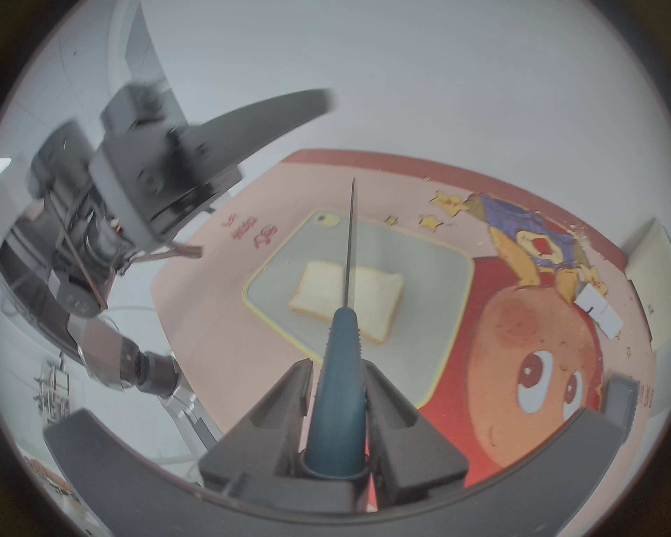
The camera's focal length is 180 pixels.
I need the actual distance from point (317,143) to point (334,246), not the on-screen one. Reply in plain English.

Straight line: 429 mm.

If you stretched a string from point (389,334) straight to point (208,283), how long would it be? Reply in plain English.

That's roughly 286 mm.

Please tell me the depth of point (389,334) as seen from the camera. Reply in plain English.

Looks like 173 mm.

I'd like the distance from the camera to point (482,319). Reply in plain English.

Depth: 160 mm.

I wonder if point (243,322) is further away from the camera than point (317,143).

Nope.

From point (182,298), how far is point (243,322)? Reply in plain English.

They're about 161 mm apart.

